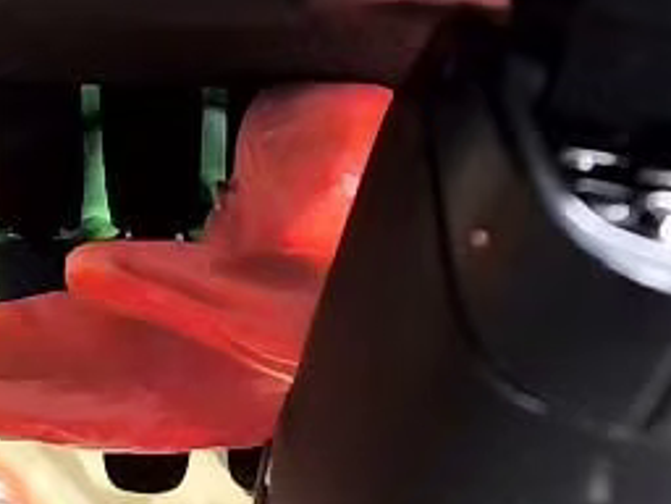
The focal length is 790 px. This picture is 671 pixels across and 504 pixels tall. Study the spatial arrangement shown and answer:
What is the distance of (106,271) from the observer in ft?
0.360

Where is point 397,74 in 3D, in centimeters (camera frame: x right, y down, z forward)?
(0.6, -1.9, 8.8)

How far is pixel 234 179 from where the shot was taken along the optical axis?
0.113 meters

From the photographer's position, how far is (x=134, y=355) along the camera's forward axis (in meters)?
0.112

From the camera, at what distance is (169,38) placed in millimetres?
73

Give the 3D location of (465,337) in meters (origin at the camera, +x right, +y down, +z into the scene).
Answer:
(0.009, 0.006, 0.056)

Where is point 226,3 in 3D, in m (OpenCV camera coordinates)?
(-0.009, -0.019, 0.063)

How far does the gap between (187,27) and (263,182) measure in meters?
0.040

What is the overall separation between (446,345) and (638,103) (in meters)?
0.021

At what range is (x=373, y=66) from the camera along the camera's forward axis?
85 mm

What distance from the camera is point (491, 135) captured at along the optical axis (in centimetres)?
5.5

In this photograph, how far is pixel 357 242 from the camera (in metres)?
0.064

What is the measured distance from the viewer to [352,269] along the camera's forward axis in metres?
0.064

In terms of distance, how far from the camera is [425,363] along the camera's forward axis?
58 millimetres

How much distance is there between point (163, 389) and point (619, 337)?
0.073 metres
